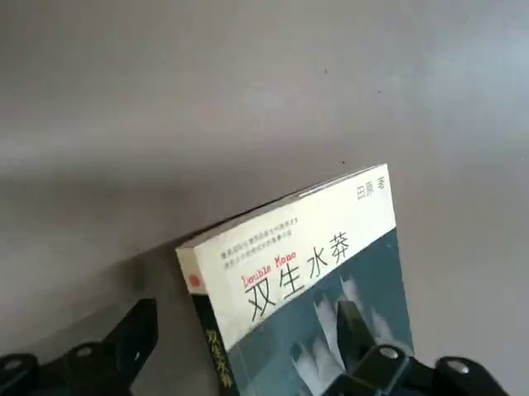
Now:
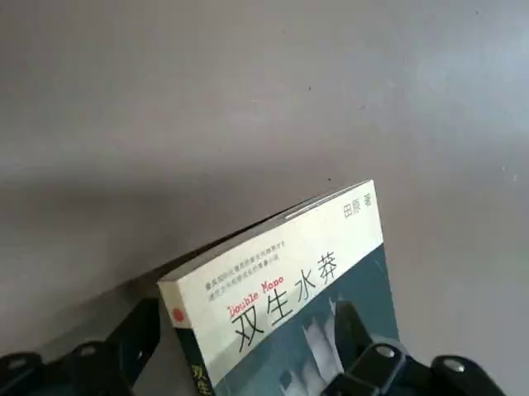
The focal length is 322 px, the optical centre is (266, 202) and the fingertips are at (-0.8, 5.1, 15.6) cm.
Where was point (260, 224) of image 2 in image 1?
[274, 202]
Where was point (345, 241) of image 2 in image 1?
[357, 222]
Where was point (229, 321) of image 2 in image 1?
[243, 290]
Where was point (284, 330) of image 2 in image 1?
[296, 304]
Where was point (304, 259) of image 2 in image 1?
[317, 237]
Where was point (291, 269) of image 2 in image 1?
[303, 245]
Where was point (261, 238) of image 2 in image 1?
[275, 214]
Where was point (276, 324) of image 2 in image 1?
[288, 298]
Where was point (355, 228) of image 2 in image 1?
[367, 210]
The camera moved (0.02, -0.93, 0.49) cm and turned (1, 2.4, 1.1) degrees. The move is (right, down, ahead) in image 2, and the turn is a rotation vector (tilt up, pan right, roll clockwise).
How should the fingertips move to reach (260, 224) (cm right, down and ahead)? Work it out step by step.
In image 1: (274, 202)
Lens distortion: small
Corrected for the turn = (274, 202) rotated by (-1, -2.4, -1.1) degrees = (261, 208)
Shift in y = 208 - 224 = -16 px
Pixels from centre = 208 - 202 = 6 px
Depth = (focal length · move down - pixels from centre · move ahead) / shift = (322 · (-0.93) - 6 · 0.49) / (-16) = (-299.46 - 2.94) / (-16) = -302.4 / (-16) = 18.9 cm
Right of the camera = (x - centre x) · depth / focal length = (260 - 266) · 18.9 / 322 = -0.4 cm
Down from the camera = (y - centre y) · depth / focal length = (224 - 202) · 18.9 / 322 = 1.3 cm
Offset = (right, down, depth) - fingertips = (-0.4, 1.3, 18.9) - (-0.8, 5.1, 15.6) = (0.4, -3.8, 3.3) cm
Would the fingertips close on that exact spot? no
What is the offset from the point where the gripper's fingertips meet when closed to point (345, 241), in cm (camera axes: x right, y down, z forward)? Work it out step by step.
In image 1: (357, 222)
Lens distortion: small
Corrected for the turn = (357, 222) rotated by (-1, -2.4, -1.1) degrees = (343, 226)
Shift in y = 226 - 241 = -15 px
Pixels from centre = 226 - 202 = 24 px
Depth = (focal length · move down - pixels from centre · move ahead) / shift = (322 · (-0.93) - 24 · 0.49) / (-15) = (-299.46 - 11.76) / (-15) = -311.22 / (-15) = 20.7 cm
Right of the camera = (x - centre x) · depth / focal length = (345 - 266) · 20.7 / 322 = 5.1 cm
Down from the camera = (y - centre y) · depth / focal length = (241 - 202) · 20.7 / 322 = 2.5 cm
Offset = (right, down, depth) - fingertips = (5.1, 2.5, 20.7) - (-0.8, 5.1, 15.6) = (5.9, -2.6, 5.1) cm
Would the fingertips close on that exact spot? no
